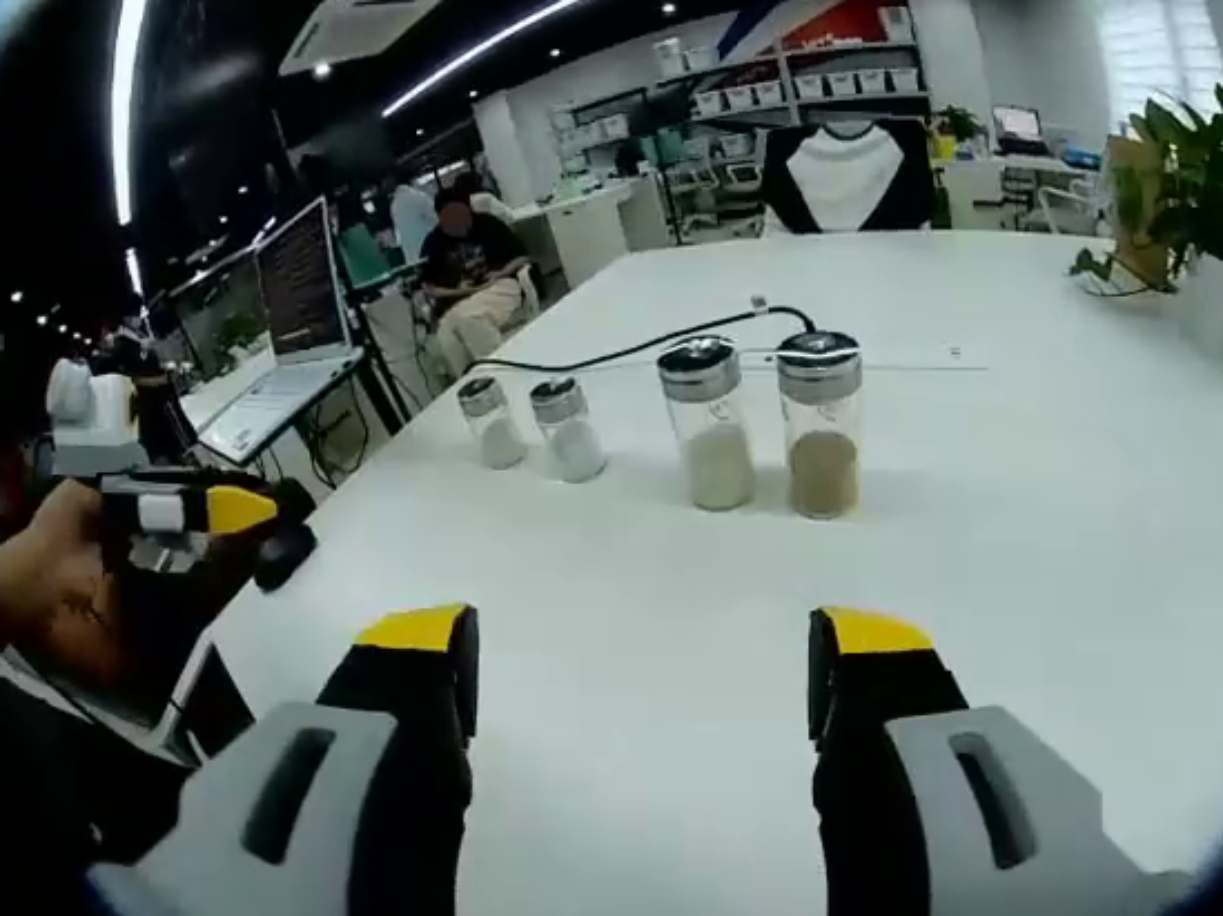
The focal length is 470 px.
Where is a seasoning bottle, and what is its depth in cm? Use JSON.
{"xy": [700, 371], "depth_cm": 29.4}
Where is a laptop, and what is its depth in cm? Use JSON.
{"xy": [308, 330], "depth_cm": 63.2}
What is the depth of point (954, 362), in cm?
42.2
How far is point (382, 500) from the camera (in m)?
0.48
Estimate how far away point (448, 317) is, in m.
2.02
